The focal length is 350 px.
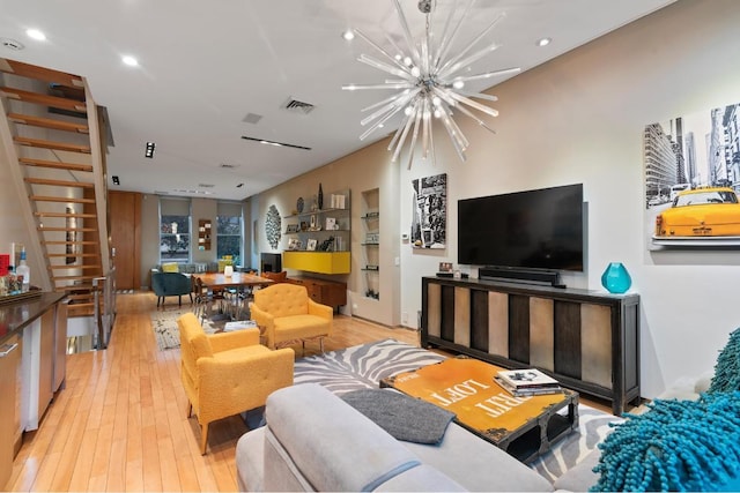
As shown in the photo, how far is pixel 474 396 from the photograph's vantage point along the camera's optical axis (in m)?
2.16

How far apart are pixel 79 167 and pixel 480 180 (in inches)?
194

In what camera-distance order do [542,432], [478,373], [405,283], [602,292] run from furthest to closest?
[405,283], [602,292], [478,373], [542,432]

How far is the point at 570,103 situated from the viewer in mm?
3332

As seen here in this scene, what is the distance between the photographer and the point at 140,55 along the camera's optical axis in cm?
312

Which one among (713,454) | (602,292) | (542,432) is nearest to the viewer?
(713,454)

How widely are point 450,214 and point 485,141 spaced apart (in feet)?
3.27

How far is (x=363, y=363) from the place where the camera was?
3.85 meters

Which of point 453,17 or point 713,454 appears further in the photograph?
point 453,17

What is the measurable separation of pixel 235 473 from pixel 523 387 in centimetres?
184

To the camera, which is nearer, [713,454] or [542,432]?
[713,454]

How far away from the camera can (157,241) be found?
10.9 meters

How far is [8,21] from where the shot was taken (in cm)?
265

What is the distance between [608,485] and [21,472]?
2939 mm

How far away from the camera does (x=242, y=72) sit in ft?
11.3

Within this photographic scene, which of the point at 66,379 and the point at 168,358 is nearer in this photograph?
the point at 66,379

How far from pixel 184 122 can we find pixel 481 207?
4.13 meters

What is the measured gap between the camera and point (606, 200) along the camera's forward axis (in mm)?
3094

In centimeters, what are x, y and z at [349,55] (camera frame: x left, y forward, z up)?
(18, 313, 173)

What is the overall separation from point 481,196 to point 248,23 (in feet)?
9.66

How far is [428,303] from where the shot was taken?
438 cm

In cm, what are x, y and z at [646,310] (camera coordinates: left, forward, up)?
(-227, 283, -52)

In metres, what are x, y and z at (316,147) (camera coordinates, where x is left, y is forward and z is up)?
(0.93, 5.97, 1.72)
